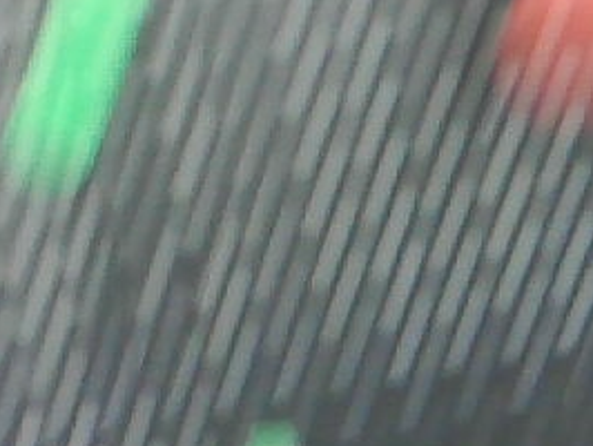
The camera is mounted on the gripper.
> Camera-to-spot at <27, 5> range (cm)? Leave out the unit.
26.0
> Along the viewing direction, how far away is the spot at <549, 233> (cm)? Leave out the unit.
31.3
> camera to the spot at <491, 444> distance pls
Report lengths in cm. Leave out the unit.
32.0
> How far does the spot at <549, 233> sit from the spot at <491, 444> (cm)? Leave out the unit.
6.2
